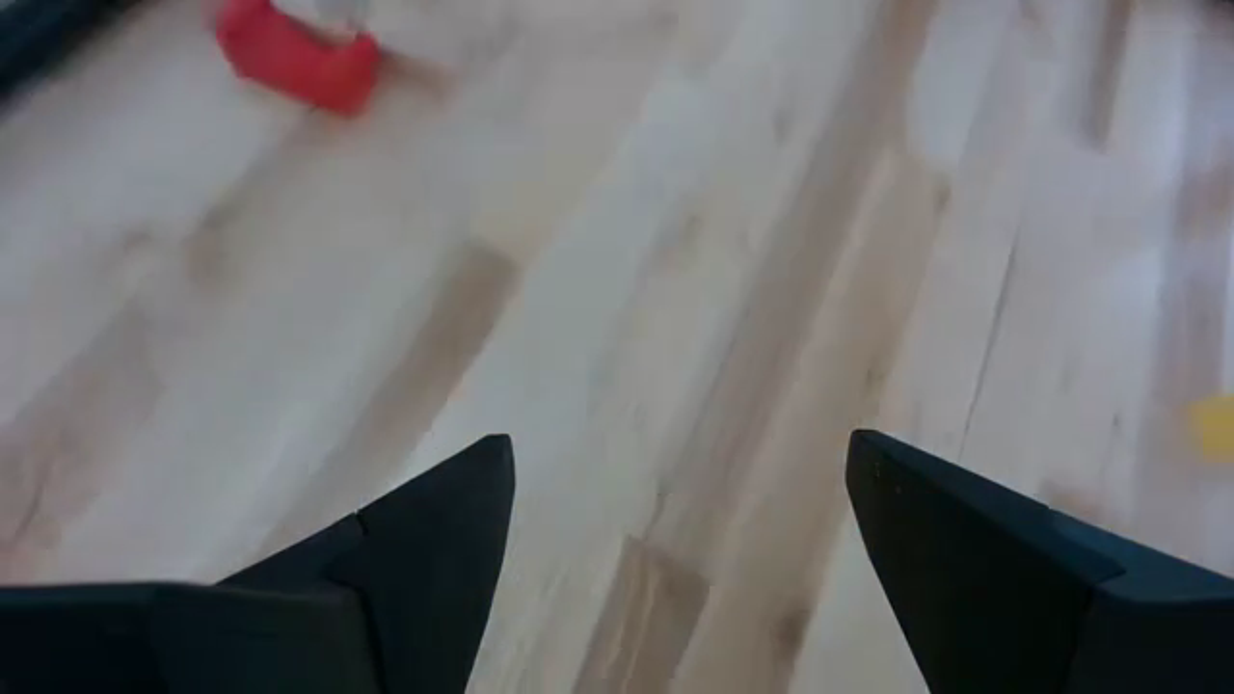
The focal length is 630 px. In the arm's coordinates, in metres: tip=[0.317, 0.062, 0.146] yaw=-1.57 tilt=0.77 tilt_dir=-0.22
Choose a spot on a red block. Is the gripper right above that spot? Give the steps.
Red block: pixel (322, 74)
Going straight down, the gripper lands at: (571, 549)
Offset right in the picture ≈ -0.124 m
Offset up in the picture ≈ 0.203 m
Picture right, in the arm's axes = (cos(yaw), sin(yaw)) = (cos(-1.57), sin(-1.57)) = (0.001, -1.000)
Picture up, in the arm's axes = (-sin(yaw), cos(yaw)) = (1.000, 0.001)
Move = offset right · picture right + offset up · picture up = -0.124 · (0.001, -1.000) + 0.203 · (1.000, 0.001) = (0.203, 0.124) m
Goal = tip + move = (0.317, 0.062) + (0.203, 0.124) = (0.520, 0.186) m
Distance to move = √(0.203² + 0.124²) = 0.238 m
Lined up (within 0.02 m)? 0.238 ≥ 0.02, so no
